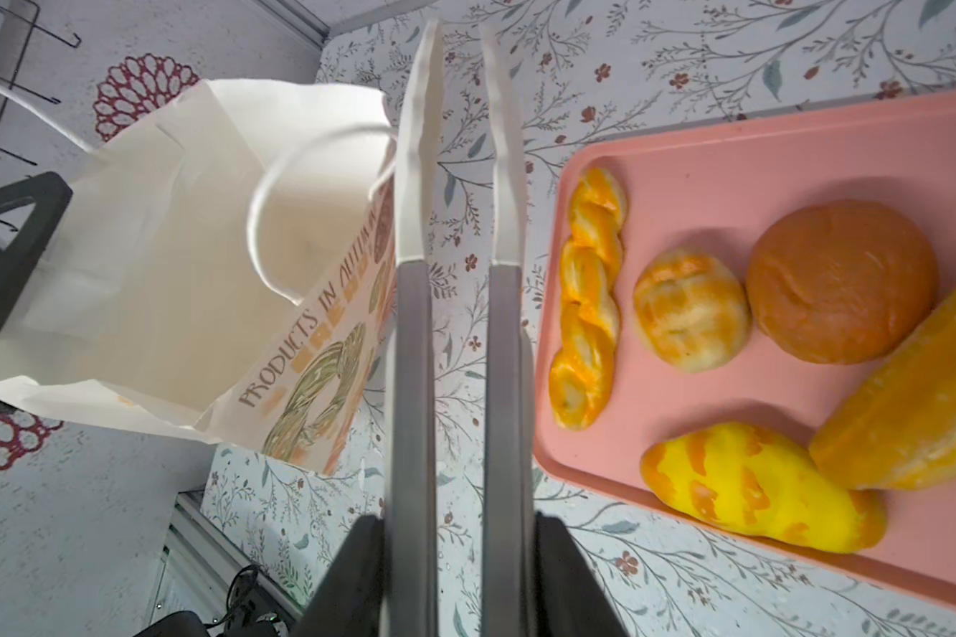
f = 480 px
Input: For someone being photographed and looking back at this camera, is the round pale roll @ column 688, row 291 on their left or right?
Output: left
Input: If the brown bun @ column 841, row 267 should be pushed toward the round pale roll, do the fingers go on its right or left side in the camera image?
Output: right
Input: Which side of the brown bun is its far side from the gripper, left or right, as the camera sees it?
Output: right
